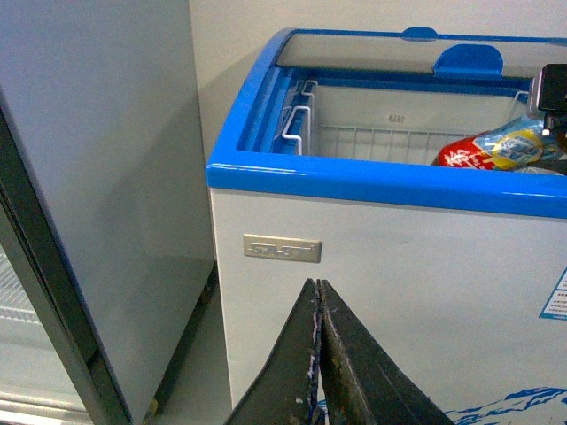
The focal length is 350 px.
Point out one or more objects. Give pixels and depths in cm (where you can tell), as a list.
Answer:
- nameplate (282, 249): 31.1 cm
- tall grey-white cabinet (107, 177)

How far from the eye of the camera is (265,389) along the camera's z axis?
0.062m

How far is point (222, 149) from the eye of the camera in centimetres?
29.2

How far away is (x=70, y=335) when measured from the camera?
1.613ft

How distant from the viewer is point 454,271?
0.300 m

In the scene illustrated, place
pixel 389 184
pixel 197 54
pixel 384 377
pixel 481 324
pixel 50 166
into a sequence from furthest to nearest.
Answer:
pixel 197 54 > pixel 50 166 > pixel 481 324 > pixel 389 184 > pixel 384 377

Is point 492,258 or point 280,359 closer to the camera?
point 280,359

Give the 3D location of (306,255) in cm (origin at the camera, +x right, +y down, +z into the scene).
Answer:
(2.1, 3.3, 31.1)

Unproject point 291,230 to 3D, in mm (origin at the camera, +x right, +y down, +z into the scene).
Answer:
(7, 11, 299)

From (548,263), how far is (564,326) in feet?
0.269

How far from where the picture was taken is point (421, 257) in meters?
0.296

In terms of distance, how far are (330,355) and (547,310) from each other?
0.327 metres

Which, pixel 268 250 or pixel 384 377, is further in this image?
pixel 268 250

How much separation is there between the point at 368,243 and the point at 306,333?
0.751 ft

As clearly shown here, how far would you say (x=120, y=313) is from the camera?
59.8 cm

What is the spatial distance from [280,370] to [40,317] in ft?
1.734

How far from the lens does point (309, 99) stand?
56.1 cm

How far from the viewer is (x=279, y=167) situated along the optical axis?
27.2 cm
